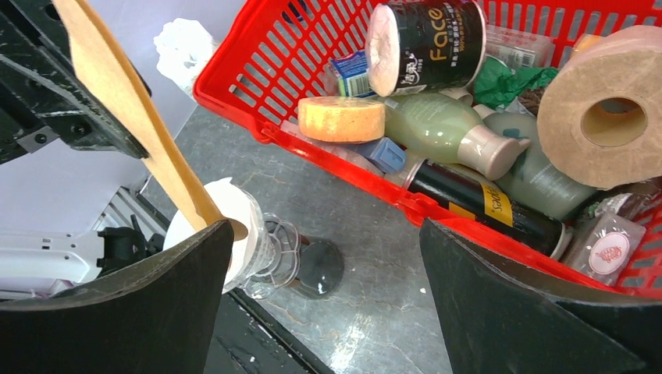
Q1. If I'm looking through this camera, how far away is the pale green bottle located at 437,132, in centimetres?
A1. ~38cm

Q2. From the camera, how far is the yellow sponge located at 341,118, in centimetres?
A2. ~37cm

Q3. Identify the one closer to the camera: the surface at 310,140 or the surface at 95,185.
A3. the surface at 310,140

Q4. How far does the surface at 37,68 lie from the point of view of this shot, in centimetres?
A4. ~15cm

